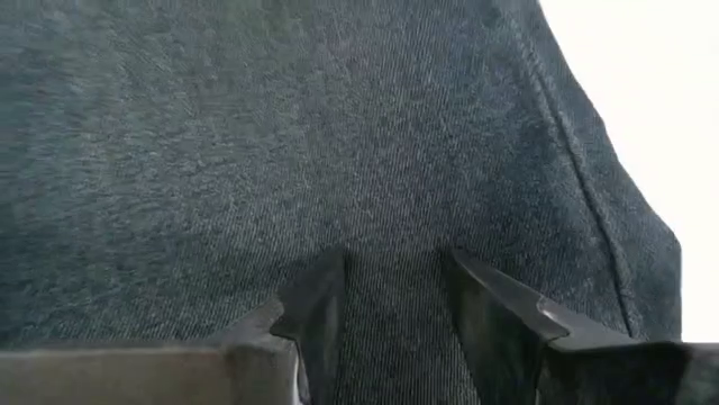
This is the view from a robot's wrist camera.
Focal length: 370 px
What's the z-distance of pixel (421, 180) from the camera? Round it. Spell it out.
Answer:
Twelve centimetres
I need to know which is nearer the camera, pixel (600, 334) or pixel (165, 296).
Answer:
Pixel (600, 334)
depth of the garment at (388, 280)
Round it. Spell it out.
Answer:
Eleven centimetres
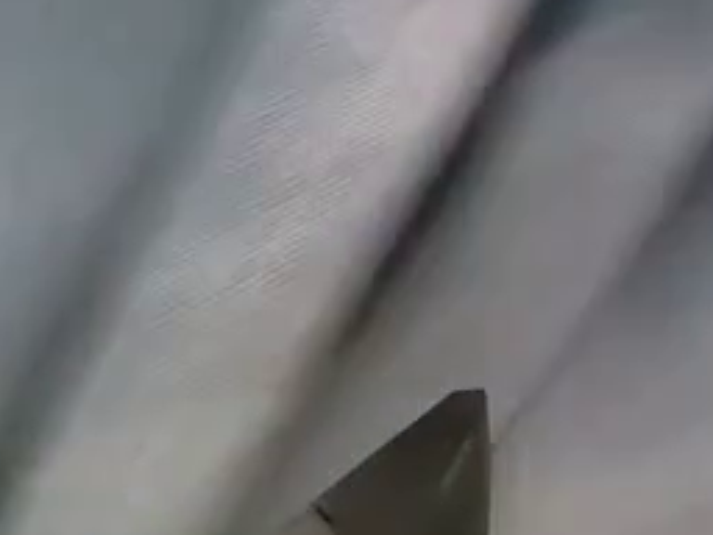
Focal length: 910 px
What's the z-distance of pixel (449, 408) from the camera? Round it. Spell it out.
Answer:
Ten centimetres
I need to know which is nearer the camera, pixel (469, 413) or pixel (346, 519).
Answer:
Pixel (346, 519)
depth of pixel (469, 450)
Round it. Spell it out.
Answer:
Nine centimetres
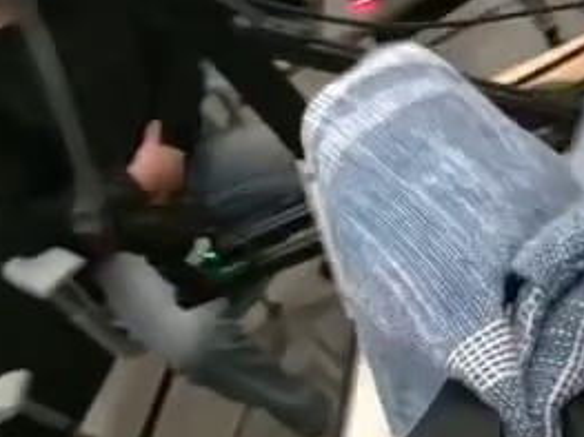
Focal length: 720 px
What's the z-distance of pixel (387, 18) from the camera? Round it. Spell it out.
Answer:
Ninety centimetres
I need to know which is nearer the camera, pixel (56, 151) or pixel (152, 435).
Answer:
Pixel (56, 151)
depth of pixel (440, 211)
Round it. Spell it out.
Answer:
Eleven centimetres
